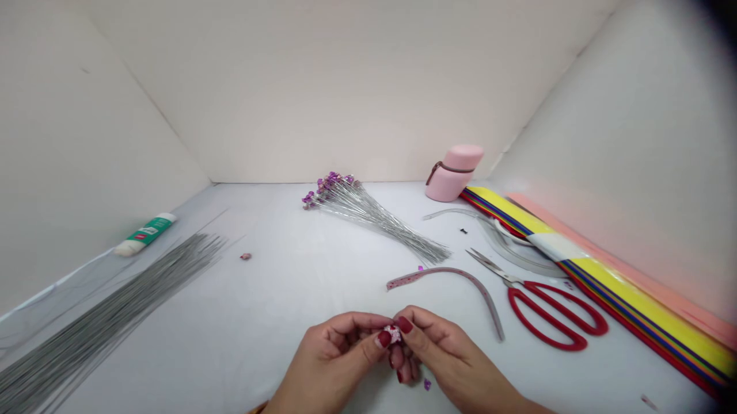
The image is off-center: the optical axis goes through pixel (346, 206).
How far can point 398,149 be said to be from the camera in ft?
3.302

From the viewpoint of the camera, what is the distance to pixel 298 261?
29.2 cm

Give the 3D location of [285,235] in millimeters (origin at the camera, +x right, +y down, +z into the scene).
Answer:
(-115, 71, 336)

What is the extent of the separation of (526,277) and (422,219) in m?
0.190

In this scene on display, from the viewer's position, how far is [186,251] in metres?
0.306

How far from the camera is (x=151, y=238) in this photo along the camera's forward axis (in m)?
0.329

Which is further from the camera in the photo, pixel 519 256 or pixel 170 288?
pixel 519 256

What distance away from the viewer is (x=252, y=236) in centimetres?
33.4

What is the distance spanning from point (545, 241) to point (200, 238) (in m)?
0.613

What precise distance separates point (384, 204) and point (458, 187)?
0.182 metres

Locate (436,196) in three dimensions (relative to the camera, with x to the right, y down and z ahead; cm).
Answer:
(22.3, -3.4, 44.3)

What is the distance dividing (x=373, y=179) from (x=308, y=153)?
49.2 cm

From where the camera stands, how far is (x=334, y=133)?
1.352 metres

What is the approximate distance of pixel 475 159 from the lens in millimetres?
367

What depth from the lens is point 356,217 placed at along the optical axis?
1.229ft

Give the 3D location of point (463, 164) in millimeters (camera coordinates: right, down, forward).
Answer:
(244, -120, 373)

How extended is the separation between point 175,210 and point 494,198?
28.80 inches

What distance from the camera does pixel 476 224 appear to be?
370mm

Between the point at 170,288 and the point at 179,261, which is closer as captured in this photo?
the point at 170,288

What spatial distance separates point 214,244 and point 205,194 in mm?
229
